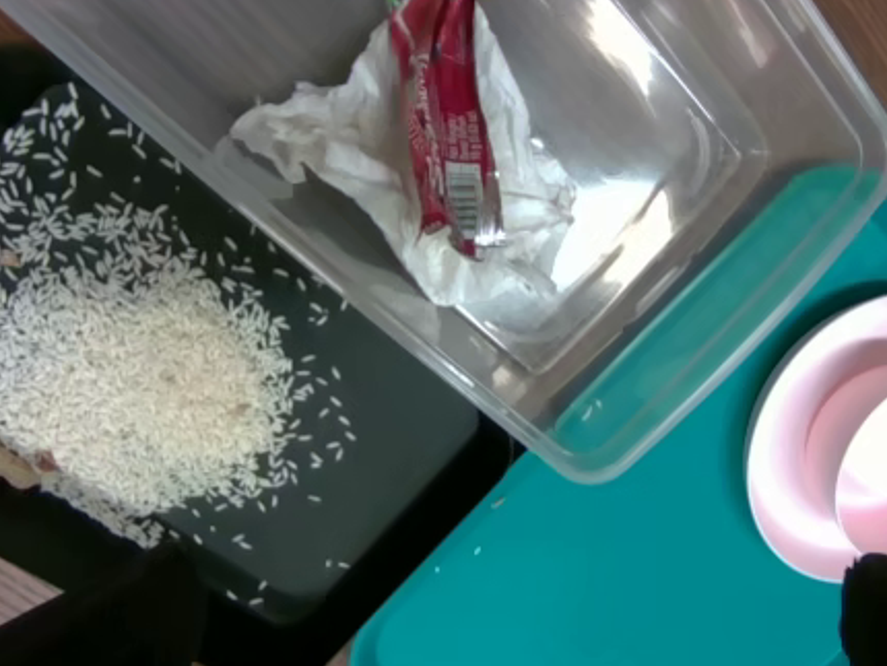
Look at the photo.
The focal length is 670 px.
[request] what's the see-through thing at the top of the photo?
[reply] a clear plastic container
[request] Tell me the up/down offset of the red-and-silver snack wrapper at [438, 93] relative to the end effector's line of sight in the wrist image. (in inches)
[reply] Moving 1.7 inches up aligns it.
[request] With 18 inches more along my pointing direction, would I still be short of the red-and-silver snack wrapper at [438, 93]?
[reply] No
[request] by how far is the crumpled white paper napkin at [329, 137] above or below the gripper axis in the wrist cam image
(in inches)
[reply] It's 1.1 inches up.
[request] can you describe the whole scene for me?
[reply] a pile of white rice-like grains is spread on a black tray on the left, and a clear plastic bin at the top holds a red wrapper on crumpled white paper. a teal tray or board sits at the lower right with a pink and white round dish on it. bits of wood-look surface show around the edges.
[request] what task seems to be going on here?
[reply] it looks like someone is sorting or clearing up spilled rice and trash using trays and a container.
